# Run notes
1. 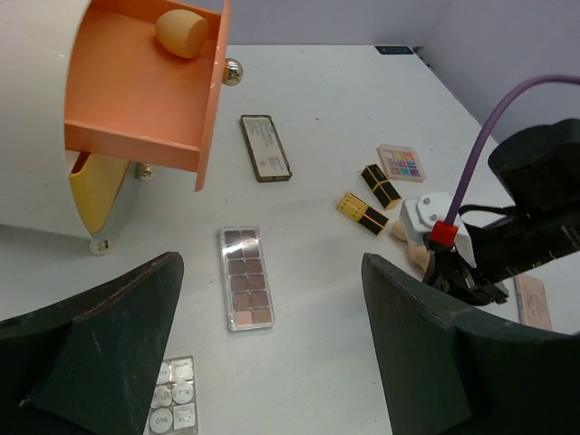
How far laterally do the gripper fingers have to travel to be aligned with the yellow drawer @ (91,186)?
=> left 14.3 centimetres
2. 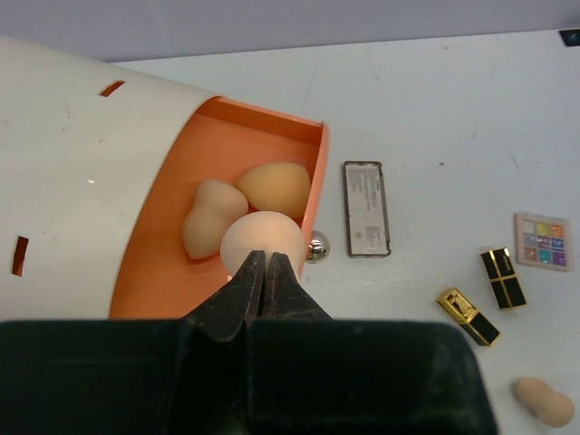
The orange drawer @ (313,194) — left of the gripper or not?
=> no
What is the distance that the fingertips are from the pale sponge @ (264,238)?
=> approximately 1.2 centimetres
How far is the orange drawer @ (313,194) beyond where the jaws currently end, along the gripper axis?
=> approximately 5.8 centimetres
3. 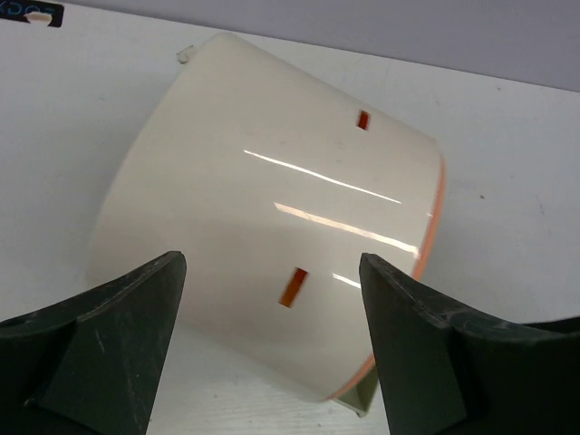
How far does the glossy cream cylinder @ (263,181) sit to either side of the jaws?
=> left 0.5 centimetres
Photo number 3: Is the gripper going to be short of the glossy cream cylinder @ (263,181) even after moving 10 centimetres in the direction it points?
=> no
